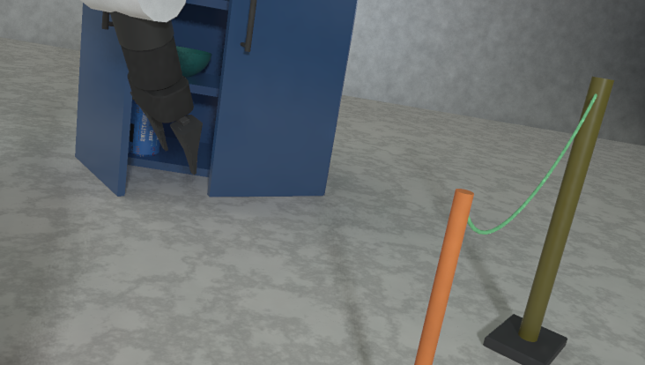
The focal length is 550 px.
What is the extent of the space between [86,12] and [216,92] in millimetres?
294

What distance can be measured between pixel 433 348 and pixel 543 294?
327 millimetres

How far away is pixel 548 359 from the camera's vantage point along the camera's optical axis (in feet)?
2.25

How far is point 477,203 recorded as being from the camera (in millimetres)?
1409

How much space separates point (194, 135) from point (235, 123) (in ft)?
1.33

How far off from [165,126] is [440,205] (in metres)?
0.74

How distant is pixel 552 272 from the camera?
2.276 ft

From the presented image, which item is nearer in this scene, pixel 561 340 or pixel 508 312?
pixel 561 340

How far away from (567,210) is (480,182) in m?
0.98

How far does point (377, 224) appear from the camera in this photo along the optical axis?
44.12 inches

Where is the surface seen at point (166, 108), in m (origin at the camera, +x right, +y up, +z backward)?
(-0.185, 0.087, -0.657)

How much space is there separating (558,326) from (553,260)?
0.574ft

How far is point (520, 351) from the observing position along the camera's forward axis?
2.271 feet

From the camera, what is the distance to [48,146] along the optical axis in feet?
4.15

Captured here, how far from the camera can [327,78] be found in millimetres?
1151

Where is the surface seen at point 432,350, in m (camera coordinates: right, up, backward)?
(0.088, -0.134, -0.440)

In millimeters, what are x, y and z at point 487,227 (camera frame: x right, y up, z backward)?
(369, -99, -1226)

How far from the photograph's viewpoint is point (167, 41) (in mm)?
620

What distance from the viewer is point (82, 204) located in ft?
3.18
